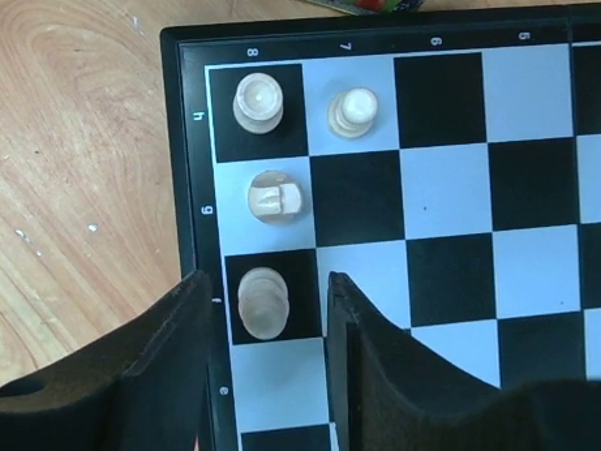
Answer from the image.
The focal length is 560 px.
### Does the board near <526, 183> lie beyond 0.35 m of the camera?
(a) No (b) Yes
(a)

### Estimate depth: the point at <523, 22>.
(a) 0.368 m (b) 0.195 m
(b)

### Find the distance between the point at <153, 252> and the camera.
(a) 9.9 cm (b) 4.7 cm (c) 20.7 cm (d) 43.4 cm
(c)

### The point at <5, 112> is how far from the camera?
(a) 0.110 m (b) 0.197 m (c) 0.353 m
(b)

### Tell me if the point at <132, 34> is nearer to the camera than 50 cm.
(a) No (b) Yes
(b)

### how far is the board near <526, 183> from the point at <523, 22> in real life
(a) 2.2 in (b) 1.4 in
(a)

